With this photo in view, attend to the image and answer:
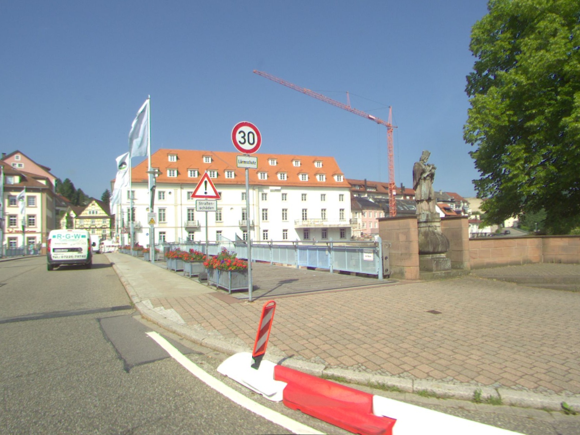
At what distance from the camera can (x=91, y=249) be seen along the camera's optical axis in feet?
55.5

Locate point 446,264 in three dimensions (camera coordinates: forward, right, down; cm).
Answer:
(967, 427, 125)

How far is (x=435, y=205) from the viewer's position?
9963 millimetres

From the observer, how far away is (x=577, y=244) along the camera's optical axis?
39.0ft

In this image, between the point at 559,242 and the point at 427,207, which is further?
the point at 559,242

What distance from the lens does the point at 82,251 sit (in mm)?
16536

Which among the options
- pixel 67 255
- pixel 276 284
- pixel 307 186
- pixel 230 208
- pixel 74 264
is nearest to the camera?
pixel 276 284

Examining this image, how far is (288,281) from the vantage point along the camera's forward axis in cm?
946

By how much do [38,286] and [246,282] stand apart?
683 cm

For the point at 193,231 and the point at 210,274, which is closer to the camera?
the point at 210,274

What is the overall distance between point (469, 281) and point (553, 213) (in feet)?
23.7

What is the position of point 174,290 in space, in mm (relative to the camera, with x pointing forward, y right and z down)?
(8433, -2738, 1659)

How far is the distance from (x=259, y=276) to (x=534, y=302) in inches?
276

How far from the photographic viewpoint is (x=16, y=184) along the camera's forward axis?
57.4m

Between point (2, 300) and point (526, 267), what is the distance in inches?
582

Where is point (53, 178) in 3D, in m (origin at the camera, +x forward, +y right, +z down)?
(68.02, -44.87, -7.10)

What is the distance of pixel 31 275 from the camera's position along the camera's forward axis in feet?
44.5

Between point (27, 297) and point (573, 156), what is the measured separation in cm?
1606

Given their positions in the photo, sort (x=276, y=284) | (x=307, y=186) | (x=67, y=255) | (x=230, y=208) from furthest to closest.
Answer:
(x=307, y=186), (x=230, y=208), (x=67, y=255), (x=276, y=284)

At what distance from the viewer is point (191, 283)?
953 cm

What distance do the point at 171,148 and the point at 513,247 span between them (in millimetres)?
62552

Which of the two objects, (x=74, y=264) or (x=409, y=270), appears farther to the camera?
(x=74, y=264)

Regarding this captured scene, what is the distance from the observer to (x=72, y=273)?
14.5m
